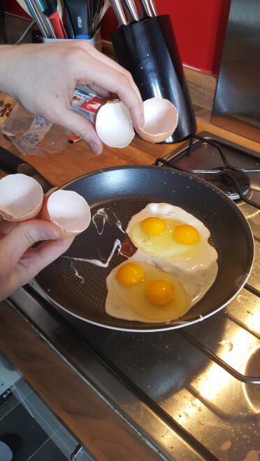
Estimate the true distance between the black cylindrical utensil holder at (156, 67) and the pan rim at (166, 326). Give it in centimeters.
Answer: 41.3 centimeters
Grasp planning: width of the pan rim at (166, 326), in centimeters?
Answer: Around 23.6 centimeters across.
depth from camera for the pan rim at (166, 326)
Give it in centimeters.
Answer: It's 54.1 centimeters away.
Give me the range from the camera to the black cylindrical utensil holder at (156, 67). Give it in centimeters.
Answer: 77.9 centimeters or so.
